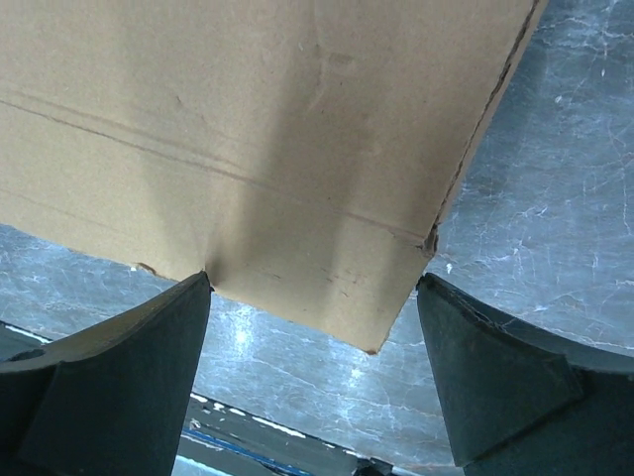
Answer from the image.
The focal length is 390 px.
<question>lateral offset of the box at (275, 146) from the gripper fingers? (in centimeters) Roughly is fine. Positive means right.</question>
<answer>-1</answer>
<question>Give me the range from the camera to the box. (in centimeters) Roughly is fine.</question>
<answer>12</answer>
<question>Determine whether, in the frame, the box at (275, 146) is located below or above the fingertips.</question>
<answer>above</answer>
